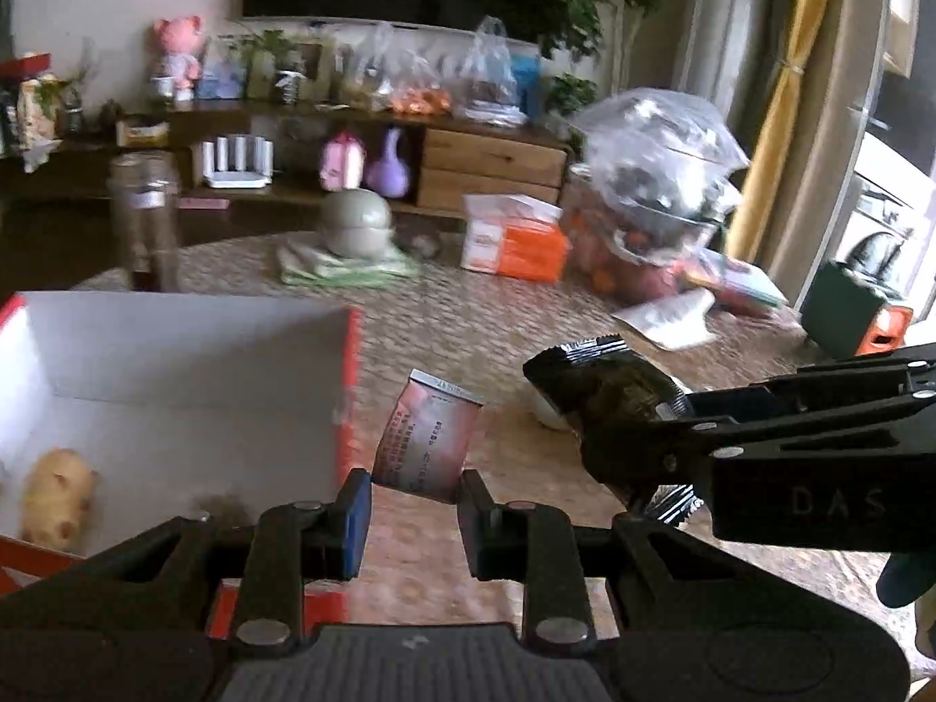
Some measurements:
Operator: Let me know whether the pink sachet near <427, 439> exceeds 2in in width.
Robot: no
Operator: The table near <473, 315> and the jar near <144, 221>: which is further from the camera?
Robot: table
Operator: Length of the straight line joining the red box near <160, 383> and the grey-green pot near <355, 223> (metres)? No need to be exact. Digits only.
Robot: 0.32
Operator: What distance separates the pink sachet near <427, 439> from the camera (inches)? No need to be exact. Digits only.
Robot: 6
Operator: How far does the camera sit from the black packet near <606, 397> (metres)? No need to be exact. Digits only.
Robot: 0.16
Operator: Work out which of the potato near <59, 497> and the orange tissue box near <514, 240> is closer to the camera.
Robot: potato
